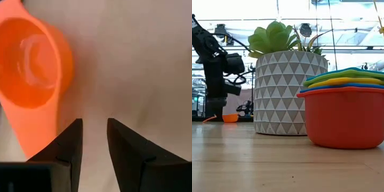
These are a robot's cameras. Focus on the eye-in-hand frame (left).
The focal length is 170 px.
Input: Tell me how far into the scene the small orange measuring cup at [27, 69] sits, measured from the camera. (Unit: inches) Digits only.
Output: 5.1
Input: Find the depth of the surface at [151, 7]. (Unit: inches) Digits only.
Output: 4.0
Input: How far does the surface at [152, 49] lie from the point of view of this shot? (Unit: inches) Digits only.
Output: 4.1
